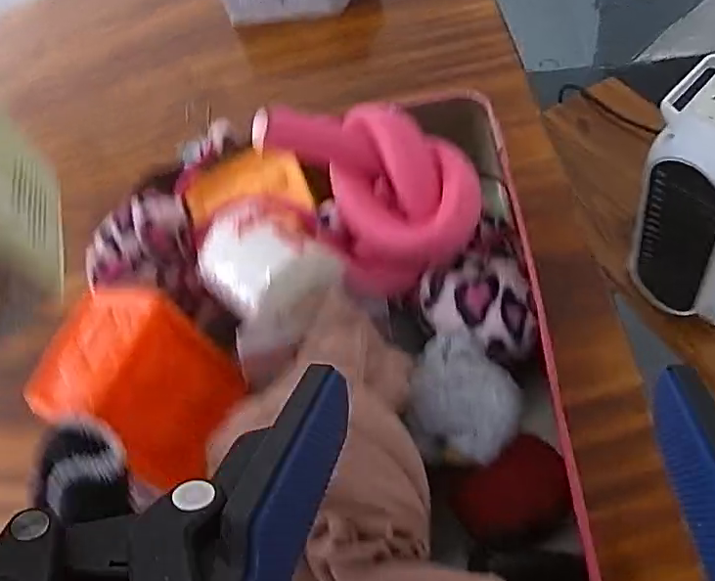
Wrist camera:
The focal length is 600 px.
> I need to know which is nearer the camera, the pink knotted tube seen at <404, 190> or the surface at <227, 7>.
the pink knotted tube seen at <404, 190>
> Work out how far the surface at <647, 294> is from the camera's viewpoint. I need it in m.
0.529 m
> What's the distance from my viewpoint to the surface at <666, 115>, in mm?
423 mm
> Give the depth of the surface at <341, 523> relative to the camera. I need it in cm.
14.0 cm
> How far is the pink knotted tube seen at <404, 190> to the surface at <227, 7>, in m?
0.331 m
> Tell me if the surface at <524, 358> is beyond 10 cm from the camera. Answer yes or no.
yes
